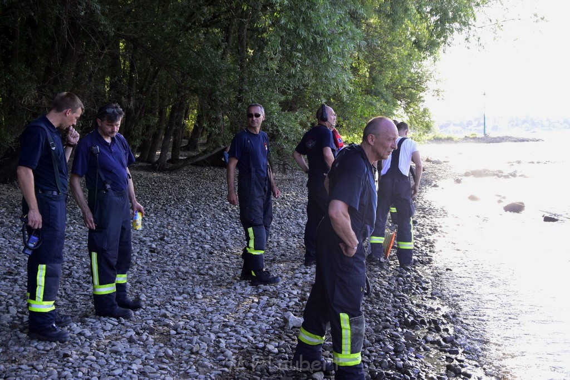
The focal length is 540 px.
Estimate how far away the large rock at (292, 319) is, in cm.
527.7
